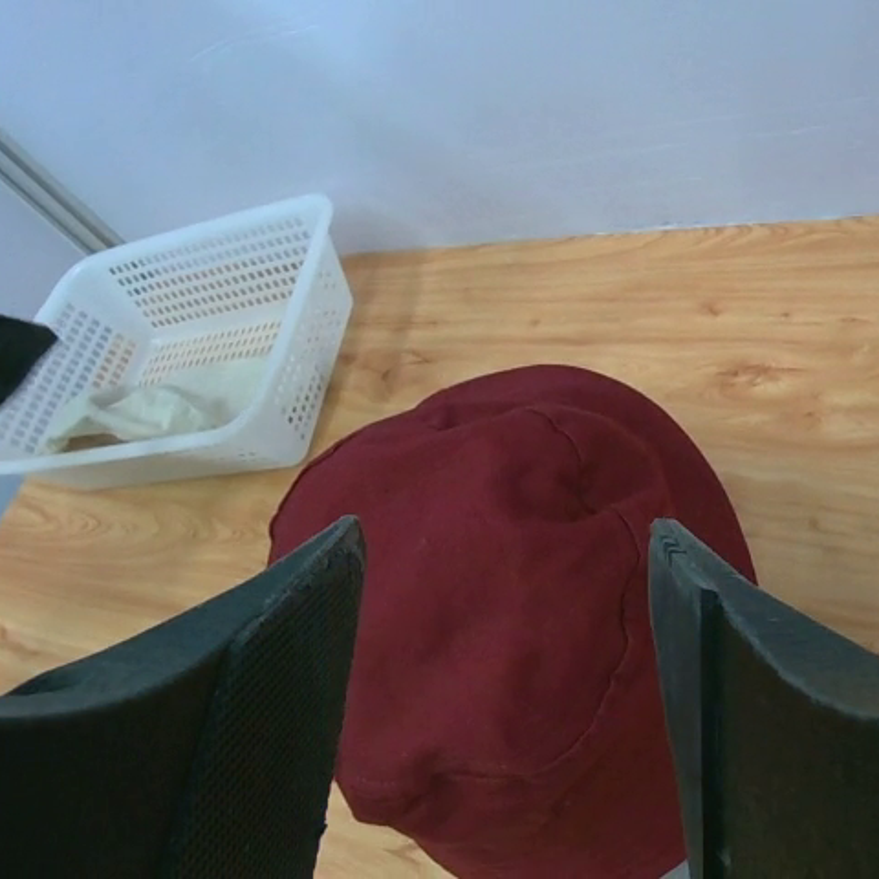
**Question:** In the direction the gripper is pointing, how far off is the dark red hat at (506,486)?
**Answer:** 7.3cm forward.

